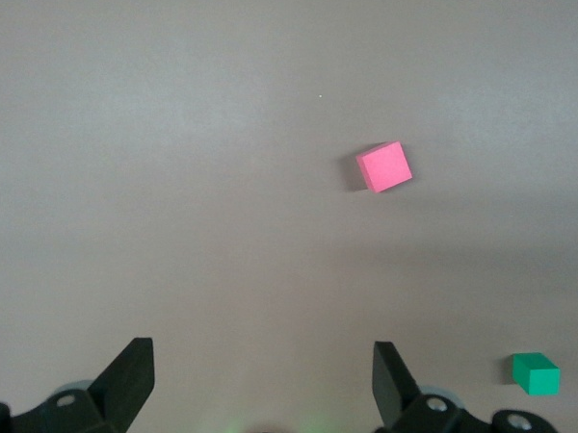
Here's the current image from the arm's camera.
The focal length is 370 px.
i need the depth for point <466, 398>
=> About 688 millimetres from the camera.
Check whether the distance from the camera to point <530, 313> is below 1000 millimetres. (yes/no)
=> Yes.
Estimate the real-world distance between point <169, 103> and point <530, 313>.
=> 718 millimetres
